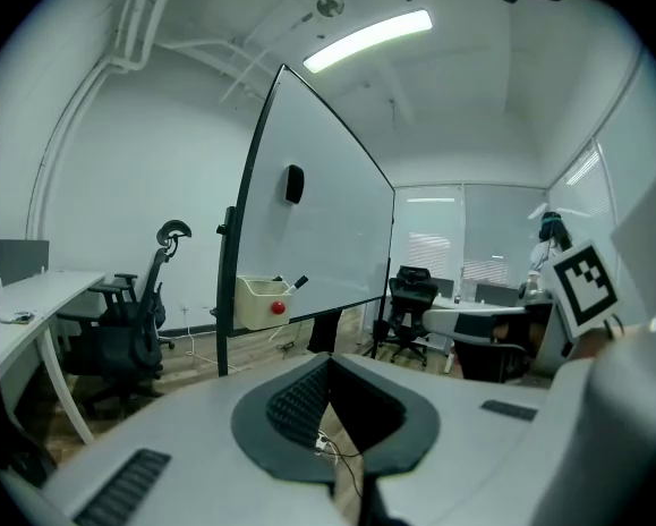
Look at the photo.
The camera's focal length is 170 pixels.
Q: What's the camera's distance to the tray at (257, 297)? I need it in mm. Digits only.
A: 344
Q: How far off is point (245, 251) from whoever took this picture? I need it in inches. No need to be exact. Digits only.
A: 16
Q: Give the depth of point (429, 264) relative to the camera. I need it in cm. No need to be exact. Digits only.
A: 220
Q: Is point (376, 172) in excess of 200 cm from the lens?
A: No
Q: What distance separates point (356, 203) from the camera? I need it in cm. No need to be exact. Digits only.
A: 85
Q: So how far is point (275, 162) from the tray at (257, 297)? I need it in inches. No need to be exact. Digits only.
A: 15
